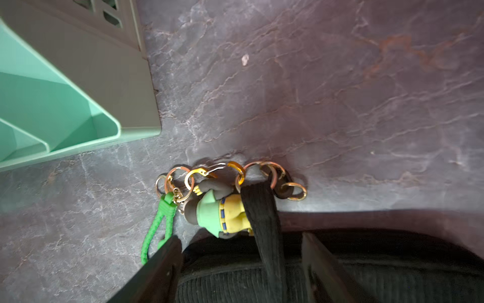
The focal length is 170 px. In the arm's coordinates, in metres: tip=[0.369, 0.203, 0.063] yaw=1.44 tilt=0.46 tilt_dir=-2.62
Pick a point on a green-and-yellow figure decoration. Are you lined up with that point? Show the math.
Green-and-yellow figure decoration: at (222, 212)
Going straight down, the gripper lands at: (248, 226)
Gap right in the picture ≈ -0.023 m
Gap up in the picture ≈ 0.002 m
Picture right, in the arm's axes = (cos(yaw), sin(yaw)) = (cos(1.44), sin(1.44)) = (0.130, 0.991)
Picture up, in the arm's axes = (-sin(yaw), cos(yaw)) = (-0.991, 0.130)
Move = gap right × picture right + gap up × picture up = -0.023 × (0.130, 0.991) + 0.002 × (-0.991, 0.130) = (-0.005, -0.023) m
Target = tip + move = (0.369, 0.203) + (-0.005, -0.023) = (0.364, 0.180) m
Length of the move = √((-0.005)² + (-0.023)²) = 0.024 m
Lined up (within 0.02 m)? 0.024 ≥ 0.02, so no
